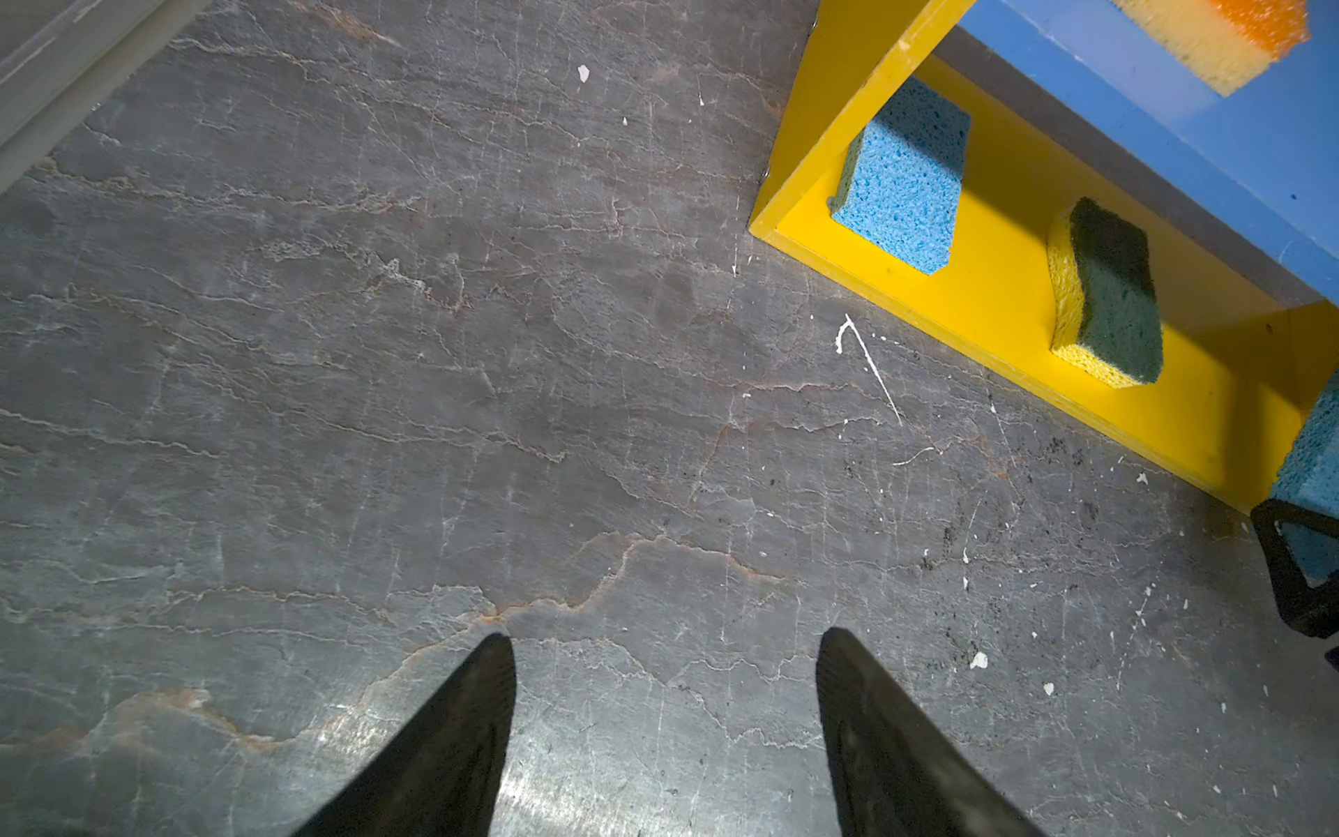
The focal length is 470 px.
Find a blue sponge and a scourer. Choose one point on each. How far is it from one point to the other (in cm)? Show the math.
Blue sponge: pixel (895, 204), depth ≈ 27.9 cm
Scourer: pixel (1109, 326), depth ≈ 30.2 cm
Gap in the image plane ≈ 16.4 cm
Depth gap = 30.2 − 27.9 = 2.3 cm
Straight-line distance = √(gap in the image plane² + depth gap²) = √(16.4² + 2.3²) = 16.6 cm
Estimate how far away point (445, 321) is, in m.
0.214
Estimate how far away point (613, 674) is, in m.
0.203
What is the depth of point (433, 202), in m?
0.224
